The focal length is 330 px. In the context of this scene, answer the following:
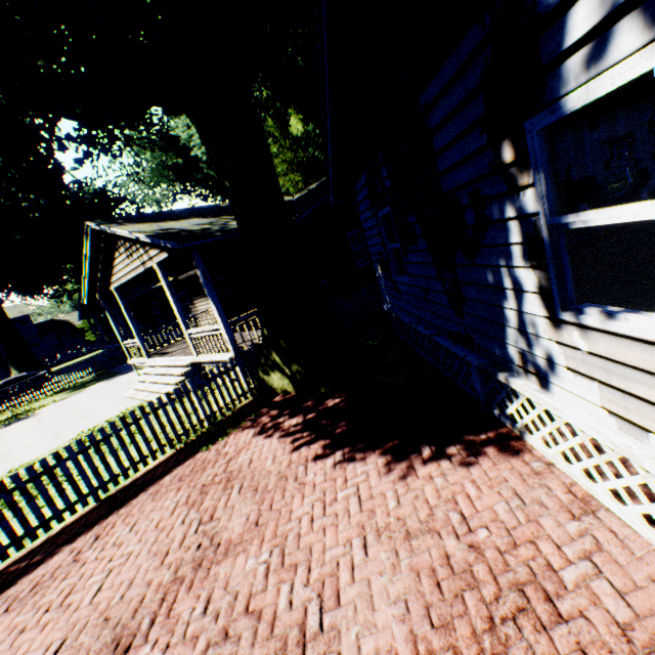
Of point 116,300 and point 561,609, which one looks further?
point 116,300

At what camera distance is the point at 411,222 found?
18.1ft

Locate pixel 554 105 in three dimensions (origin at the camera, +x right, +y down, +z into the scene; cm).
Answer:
(152, -149, 220)

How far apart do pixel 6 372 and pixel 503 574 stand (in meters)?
62.3

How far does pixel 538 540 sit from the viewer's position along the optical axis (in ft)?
10.0

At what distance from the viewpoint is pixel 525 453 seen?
4086 mm

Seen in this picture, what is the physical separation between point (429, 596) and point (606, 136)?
40.0 ft

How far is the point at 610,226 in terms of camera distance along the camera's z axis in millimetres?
9781

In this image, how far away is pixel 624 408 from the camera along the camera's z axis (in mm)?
2477

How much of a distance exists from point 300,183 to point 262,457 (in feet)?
62.0

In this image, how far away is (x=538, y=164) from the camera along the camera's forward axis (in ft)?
8.18

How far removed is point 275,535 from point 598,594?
10.6ft

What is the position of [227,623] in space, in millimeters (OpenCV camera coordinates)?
(-991, 2944, 3254)

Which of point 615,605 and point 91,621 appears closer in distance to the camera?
point 615,605

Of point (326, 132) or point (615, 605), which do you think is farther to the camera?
point (326, 132)

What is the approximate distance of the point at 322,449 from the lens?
5.58 metres

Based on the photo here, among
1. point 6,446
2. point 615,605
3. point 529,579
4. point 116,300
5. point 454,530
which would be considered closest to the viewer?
point 615,605

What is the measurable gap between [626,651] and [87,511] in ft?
25.3

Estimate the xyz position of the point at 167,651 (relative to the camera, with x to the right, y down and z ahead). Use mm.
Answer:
(-1558, 3151, 3186)

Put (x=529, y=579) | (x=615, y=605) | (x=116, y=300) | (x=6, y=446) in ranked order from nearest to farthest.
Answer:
(x=615, y=605) → (x=529, y=579) → (x=6, y=446) → (x=116, y=300)

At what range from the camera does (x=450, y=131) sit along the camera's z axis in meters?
3.51

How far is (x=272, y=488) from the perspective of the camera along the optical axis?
503cm

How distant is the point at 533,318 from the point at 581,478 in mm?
1808
